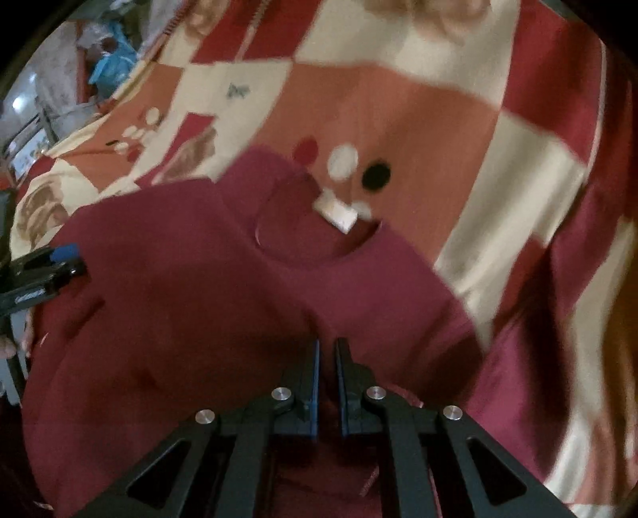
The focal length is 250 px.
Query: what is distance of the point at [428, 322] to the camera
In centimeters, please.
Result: 15.3
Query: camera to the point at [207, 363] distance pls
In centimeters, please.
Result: 13.2
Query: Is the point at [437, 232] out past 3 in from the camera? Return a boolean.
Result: True
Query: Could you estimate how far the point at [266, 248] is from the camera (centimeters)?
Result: 19.8
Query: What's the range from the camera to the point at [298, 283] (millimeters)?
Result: 174
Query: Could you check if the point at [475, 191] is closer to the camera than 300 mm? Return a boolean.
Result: True
